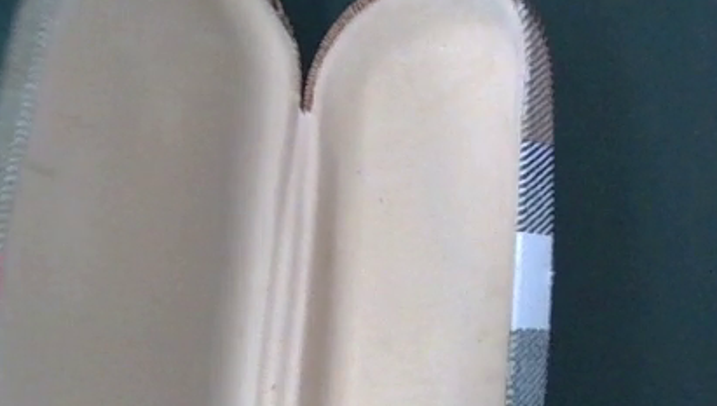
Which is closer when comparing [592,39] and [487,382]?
[487,382]

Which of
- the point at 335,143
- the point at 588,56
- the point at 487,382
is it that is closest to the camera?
the point at 487,382

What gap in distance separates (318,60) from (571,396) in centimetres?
9.8

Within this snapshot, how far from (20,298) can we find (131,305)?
0.065 feet

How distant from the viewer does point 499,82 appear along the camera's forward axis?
0.14 metres

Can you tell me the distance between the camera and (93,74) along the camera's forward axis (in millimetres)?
132

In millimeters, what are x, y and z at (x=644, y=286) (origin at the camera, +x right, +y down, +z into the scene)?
(72, 21, 181)

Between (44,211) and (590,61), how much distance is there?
0.431 ft

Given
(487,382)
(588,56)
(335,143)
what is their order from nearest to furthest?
(487,382) < (335,143) < (588,56)

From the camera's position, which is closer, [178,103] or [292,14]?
[178,103]

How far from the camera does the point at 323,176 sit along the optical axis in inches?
6.51

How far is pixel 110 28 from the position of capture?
13.5 centimetres

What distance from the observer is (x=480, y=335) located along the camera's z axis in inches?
5.24

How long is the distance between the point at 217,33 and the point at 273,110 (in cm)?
2.0

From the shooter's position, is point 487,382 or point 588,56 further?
point 588,56

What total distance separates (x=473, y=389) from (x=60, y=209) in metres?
0.07

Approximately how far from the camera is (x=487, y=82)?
5.47 inches

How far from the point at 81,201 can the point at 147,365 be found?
1.24 inches

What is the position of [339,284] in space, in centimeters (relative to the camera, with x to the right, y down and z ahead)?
(-0.4, 1.7, 15.9)

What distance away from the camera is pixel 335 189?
6.43 inches

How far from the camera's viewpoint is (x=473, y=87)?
0.14 meters

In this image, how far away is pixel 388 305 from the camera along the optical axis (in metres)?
0.15

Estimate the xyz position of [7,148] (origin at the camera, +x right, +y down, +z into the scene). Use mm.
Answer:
(-53, -8, 123)
